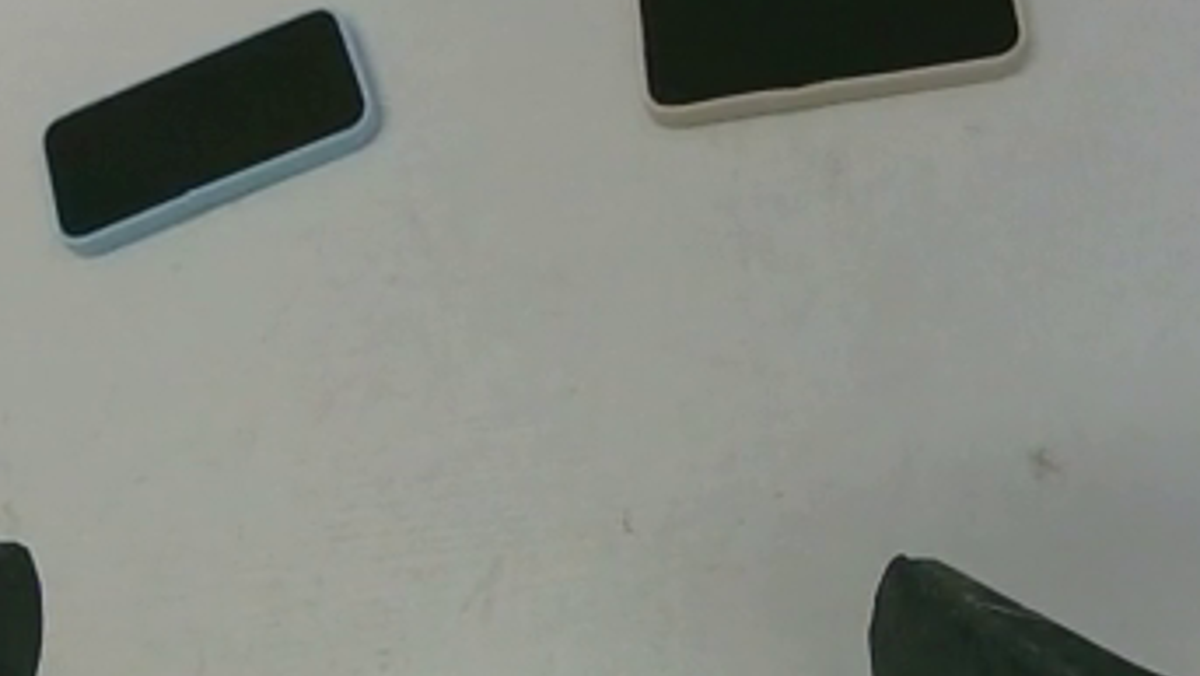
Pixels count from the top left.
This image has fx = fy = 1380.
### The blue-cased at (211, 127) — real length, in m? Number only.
0.149

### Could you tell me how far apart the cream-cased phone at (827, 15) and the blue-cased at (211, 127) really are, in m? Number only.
0.265

